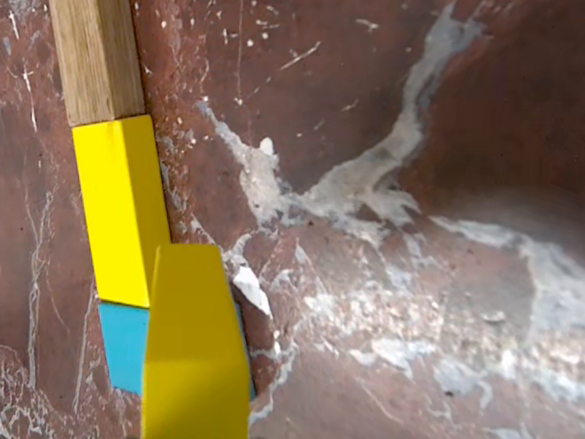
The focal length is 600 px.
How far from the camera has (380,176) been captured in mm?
157

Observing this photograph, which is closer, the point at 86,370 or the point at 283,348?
the point at 283,348

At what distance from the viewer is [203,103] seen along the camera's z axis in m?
0.186

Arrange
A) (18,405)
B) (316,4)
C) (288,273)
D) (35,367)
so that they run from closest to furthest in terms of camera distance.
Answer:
(316,4)
(288,273)
(35,367)
(18,405)

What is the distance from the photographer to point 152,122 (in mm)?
201

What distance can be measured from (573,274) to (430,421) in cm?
5.2

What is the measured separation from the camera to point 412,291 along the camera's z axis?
16.0 cm

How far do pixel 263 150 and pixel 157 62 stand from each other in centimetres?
5.1

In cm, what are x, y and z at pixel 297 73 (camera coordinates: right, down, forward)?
(0.1, -3.8, 16.3)

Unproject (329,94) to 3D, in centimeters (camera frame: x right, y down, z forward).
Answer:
(0.9, -3.2, 15.9)

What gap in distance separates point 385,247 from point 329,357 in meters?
0.038

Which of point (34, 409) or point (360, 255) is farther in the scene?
point (34, 409)

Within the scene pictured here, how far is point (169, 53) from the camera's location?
0.190 meters

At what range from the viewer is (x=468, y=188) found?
145 millimetres

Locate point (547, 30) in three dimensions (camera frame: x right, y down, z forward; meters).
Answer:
(0.050, -0.036, 0.127)

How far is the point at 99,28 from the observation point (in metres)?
0.186

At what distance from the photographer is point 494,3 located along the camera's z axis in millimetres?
131

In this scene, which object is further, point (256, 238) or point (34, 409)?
point (34, 409)

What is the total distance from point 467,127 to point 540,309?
1.54 inches

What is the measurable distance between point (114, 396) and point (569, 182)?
0.195m

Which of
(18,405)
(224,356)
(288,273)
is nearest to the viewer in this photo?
(224,356)

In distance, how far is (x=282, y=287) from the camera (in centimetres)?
18.5

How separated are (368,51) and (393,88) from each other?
0.011 metres
